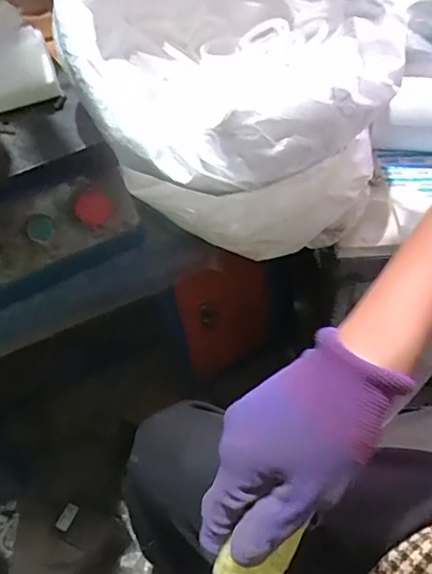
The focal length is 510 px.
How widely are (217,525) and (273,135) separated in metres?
0.332

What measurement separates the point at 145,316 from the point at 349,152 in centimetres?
44.6

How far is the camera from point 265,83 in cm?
67.6

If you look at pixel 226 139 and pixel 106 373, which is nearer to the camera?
pixel 226 139

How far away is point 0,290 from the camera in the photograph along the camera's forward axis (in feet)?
1.955

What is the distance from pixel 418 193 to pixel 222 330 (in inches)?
14.26

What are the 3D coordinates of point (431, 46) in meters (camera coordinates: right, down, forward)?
(0.319, -0.356, 0.764)

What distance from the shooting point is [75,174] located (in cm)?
56.3

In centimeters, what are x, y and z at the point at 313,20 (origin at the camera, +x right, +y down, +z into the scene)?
(11.2, -30.5, 59.4)

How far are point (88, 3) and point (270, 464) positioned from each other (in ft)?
1.612

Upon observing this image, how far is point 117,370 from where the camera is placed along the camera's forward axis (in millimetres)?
924

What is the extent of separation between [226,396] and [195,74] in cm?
54.7

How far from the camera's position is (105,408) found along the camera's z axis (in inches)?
37.62

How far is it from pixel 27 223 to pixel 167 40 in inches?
11.27

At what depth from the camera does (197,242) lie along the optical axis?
2.236 ft

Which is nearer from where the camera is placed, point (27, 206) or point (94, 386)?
point (27, 206)

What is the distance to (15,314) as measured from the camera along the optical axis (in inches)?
24.51

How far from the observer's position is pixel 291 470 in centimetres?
26.3

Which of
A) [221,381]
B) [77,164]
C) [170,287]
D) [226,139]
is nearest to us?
[226,139]

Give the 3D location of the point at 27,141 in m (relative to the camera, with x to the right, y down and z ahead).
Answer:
(-0.203, -0.156, 0.552)

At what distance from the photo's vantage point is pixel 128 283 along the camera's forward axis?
0.698 m

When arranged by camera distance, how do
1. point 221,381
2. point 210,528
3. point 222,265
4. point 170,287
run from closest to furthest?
point 210,528 → point 222,265 → point 170,287 → point 221,381

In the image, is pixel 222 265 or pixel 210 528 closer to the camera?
pixel 210 528
